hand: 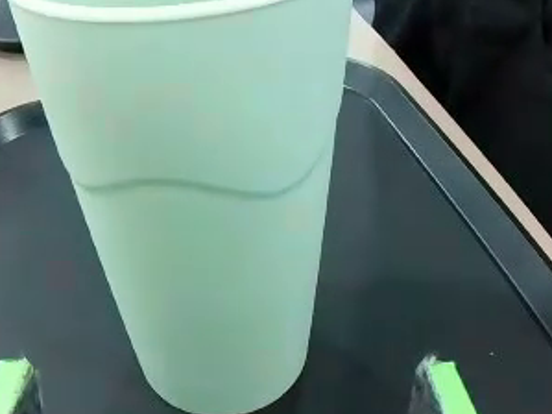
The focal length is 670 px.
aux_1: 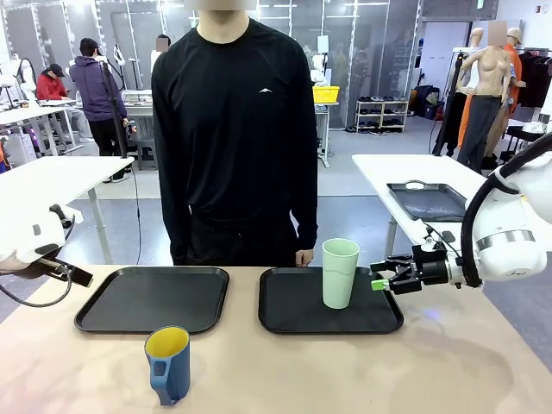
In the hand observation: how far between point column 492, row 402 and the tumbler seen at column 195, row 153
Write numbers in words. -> six inches
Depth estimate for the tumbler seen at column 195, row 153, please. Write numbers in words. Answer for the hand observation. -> six inches
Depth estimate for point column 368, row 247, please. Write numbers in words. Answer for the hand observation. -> twelve inches
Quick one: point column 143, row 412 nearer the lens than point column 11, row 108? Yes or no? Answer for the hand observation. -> yes
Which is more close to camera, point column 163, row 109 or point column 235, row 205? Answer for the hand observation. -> point column 163, row 109
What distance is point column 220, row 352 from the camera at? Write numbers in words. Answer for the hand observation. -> eight inches
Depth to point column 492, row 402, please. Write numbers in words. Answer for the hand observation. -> nine inches
